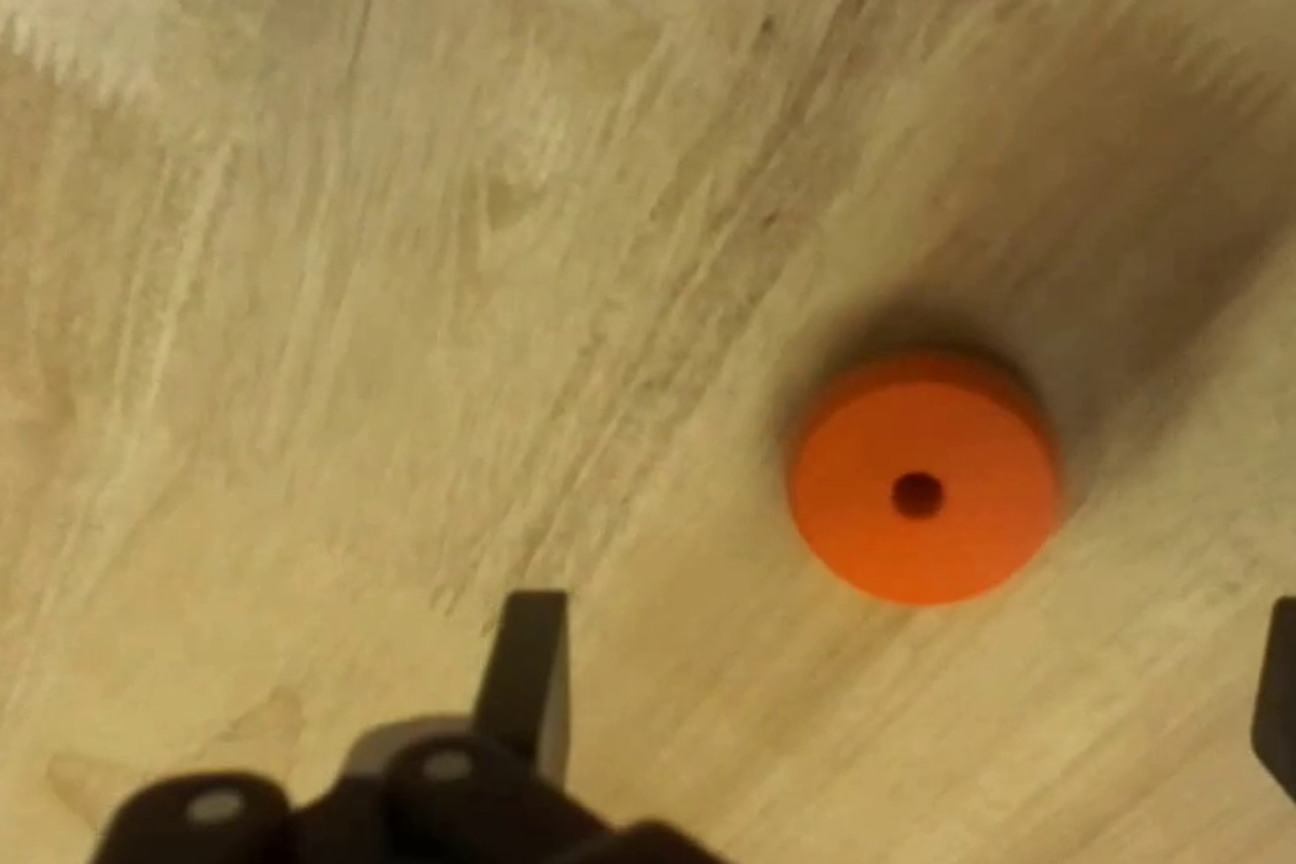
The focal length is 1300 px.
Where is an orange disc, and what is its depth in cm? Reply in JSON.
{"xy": [921, 555], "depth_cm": 18.1}
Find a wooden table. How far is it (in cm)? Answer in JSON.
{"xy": [64, 374], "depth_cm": 20.7}
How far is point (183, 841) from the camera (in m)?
0.10
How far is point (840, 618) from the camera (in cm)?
20.2
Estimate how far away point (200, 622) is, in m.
0.23
